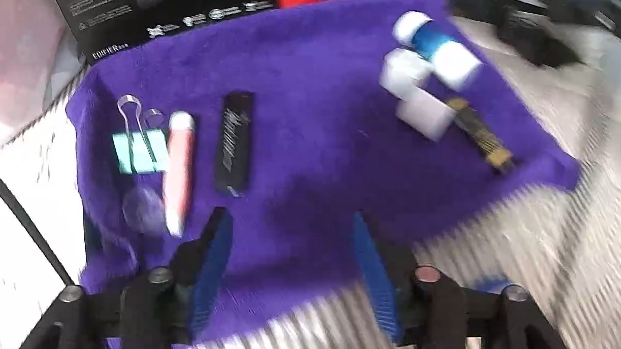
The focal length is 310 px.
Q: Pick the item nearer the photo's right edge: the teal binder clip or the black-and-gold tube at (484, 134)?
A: The black-and-gold tube.
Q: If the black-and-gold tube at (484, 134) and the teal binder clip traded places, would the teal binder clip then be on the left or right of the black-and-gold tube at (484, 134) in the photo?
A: Right.
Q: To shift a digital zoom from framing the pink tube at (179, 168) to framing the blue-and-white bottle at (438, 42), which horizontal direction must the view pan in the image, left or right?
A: Right.
